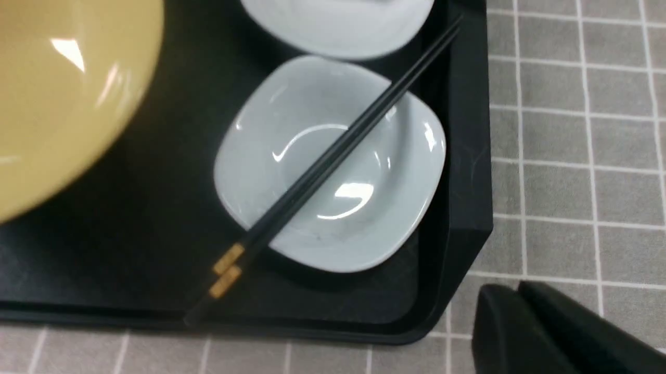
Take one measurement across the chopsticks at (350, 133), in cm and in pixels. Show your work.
True size ~ 22.6 cm
Endpoints: (183, 319), (441, 32)
Size in the image = sqrt((441 - 183)**2 + (319 - 32)**2) = 386 px
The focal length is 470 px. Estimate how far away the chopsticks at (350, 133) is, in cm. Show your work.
Depth = focal length * true size / size in the image = 470 * 22.6 / 386 = 27.5 cm
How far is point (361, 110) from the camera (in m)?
0.30
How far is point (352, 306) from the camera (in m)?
0.28
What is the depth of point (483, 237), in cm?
26.5
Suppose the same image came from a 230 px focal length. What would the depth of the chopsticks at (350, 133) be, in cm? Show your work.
Depth = focal length * true size / size in the image = 230 * 22.6 / 386 = 13.5 cm
